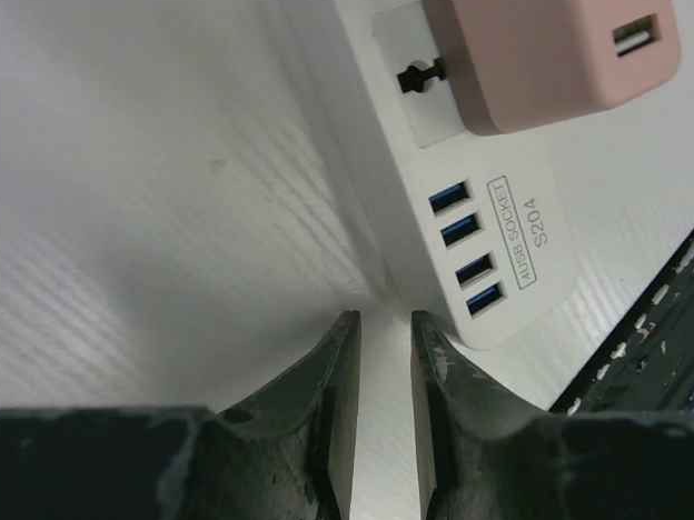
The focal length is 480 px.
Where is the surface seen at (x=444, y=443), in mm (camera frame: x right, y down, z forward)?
(14, 27, 69)

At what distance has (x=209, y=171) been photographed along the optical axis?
134 mm

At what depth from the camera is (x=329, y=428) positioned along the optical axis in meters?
0.08

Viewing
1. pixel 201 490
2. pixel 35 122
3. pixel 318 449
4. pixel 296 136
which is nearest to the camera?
pixel 201 490

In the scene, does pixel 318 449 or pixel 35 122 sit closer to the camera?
pixel 318 449

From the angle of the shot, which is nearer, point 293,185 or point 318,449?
point 318,449

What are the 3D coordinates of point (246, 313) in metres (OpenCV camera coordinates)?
(-0.029, 0.015, 0.141)

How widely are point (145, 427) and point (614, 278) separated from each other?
20.2 centimetres

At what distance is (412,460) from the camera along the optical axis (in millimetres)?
167

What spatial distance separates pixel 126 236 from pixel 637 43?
0.12m

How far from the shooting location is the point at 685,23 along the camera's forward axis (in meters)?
0.19

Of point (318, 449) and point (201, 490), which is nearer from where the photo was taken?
point (201, 490)

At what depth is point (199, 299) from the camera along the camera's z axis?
0.448 ft

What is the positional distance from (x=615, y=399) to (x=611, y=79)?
0.537 feet

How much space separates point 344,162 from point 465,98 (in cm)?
4.3

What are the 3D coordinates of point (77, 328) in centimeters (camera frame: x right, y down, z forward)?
(-6.8, 1.7, 12.7)

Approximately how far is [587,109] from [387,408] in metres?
0.11

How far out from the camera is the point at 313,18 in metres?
0.13

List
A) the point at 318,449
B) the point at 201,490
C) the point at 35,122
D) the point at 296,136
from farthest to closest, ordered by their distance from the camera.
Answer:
the point at 296,136, the point at 35,122, the point at 318,449, the point at 201,490

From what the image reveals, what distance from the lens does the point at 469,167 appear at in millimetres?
128

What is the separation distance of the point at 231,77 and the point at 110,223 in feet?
0.16

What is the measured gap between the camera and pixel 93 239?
0.13 meters

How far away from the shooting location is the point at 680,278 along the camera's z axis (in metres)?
0.21
